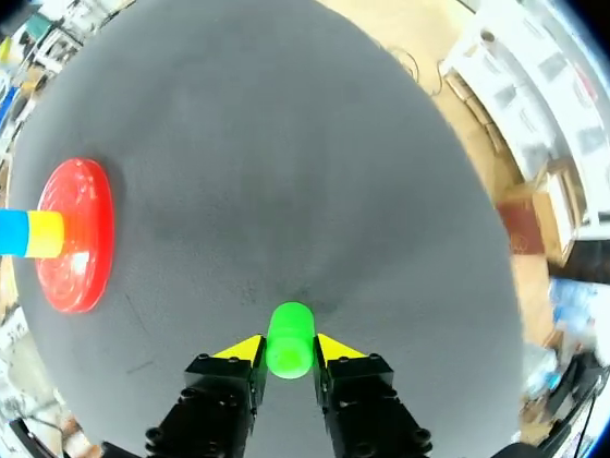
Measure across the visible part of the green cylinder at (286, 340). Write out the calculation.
Actual span: about 2.3 cm
Edges: (266, 340), (314, 340)
Span in pixels = 314 - 266 = 48 px
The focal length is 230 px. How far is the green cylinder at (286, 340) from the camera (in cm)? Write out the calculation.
Distance from the camera = focal length * actual span / span in pixels = 230 * 2.3 / 48 = 11.0 cm
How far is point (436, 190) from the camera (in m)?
0.152
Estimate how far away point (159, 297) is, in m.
0.165
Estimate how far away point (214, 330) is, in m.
0.165
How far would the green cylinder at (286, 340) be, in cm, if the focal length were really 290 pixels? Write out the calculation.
Distance from the camera = focal length * actual span / span in pixels = 290 * 2.3 / 48 = 13.9 cm
